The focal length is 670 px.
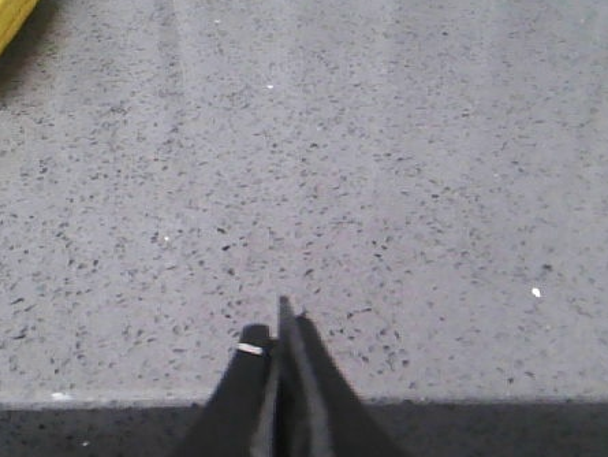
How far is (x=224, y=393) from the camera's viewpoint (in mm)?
90

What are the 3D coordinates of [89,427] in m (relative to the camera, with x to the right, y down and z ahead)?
(-0.054, 0.049, 0.169)

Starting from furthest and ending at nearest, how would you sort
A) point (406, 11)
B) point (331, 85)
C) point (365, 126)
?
point (406, 11) → point (331, 85) → point (365, 126)

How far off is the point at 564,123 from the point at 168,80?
168 mm

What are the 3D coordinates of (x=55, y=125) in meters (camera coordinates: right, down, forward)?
(-0.101, -0.042, 0.267)

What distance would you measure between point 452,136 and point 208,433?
8.08 inches

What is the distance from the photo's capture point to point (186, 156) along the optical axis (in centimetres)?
25.0

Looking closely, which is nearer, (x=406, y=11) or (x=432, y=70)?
(x=432, y=70)

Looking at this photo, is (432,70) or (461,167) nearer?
(461,167)

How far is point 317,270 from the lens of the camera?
0.20 m

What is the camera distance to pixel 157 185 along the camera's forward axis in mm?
236

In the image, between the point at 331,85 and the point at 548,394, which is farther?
the point at 331,85

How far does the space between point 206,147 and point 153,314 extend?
0.09 metres

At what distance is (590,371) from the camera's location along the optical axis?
178mm

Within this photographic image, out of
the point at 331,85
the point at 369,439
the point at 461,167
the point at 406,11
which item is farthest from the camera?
the point at 406,11

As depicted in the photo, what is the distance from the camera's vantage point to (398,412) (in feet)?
0.56

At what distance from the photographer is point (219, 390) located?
0.298 feet

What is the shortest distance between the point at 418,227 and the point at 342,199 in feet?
0.09

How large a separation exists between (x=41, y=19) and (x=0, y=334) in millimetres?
227

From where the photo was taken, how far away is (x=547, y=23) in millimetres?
350

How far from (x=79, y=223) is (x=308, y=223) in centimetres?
7.5

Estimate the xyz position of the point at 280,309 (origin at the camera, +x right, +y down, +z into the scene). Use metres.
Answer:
(-0.006, 0.021, 0.173)

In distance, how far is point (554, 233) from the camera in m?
0.22
